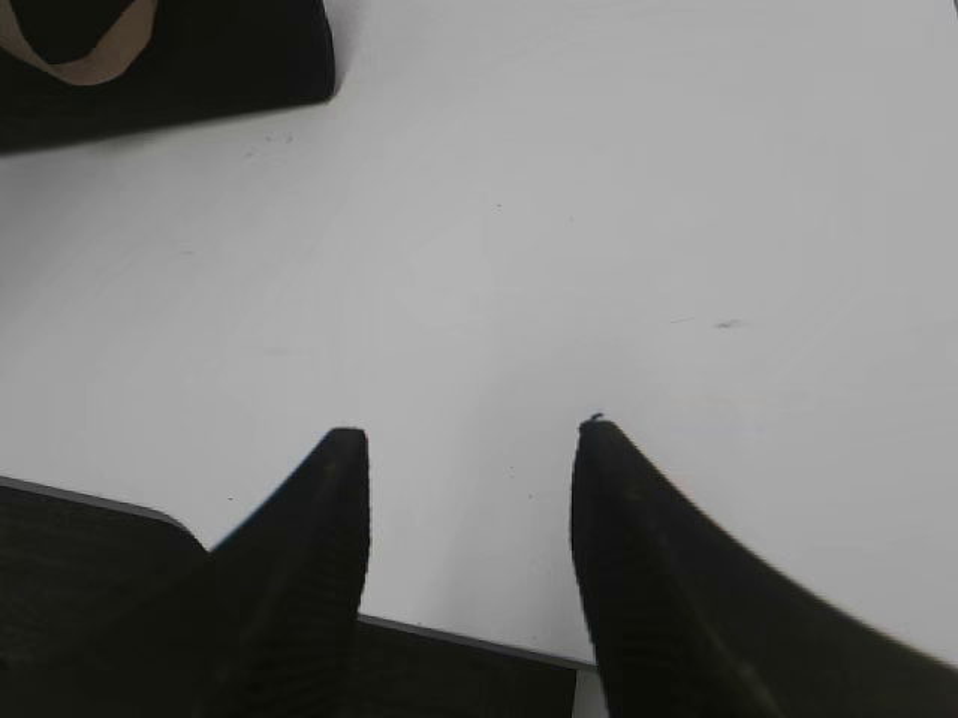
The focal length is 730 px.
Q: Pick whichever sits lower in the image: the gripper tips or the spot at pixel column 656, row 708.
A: The spot at pixel column 656, row 708.
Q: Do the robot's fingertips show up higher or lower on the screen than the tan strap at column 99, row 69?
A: Lower.
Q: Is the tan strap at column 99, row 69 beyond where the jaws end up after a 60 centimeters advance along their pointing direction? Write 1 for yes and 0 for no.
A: 0
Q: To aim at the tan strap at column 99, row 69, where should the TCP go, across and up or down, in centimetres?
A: 19.7 centimeters left / 3.7 centimeters up.
